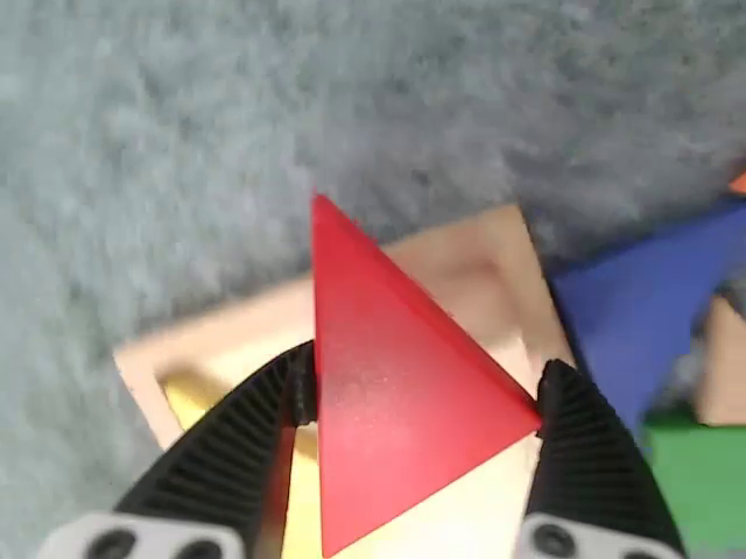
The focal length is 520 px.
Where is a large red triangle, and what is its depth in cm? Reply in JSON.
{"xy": [417, 407], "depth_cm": 11.0}
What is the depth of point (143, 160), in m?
0.148
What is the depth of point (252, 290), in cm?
15.2
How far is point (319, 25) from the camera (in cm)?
12.9
